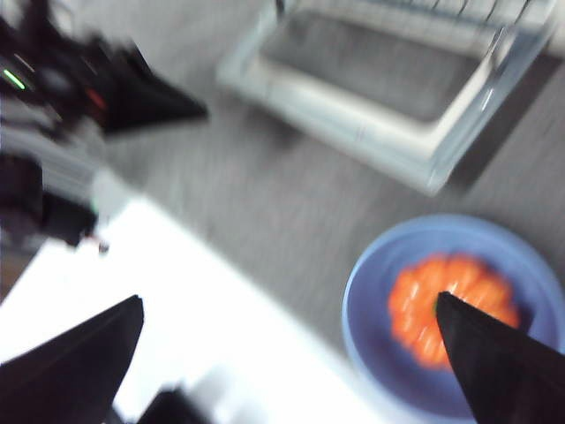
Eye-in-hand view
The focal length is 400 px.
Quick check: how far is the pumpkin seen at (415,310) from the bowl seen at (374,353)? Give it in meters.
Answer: 0.047 meters
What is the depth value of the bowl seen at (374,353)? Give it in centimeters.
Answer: 29.2 centimeters
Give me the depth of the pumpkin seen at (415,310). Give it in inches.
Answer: 10.7 inches
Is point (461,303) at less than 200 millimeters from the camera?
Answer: yes
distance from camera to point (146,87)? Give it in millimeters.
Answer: 297 millimeters
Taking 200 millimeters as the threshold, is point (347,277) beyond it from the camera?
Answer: yes
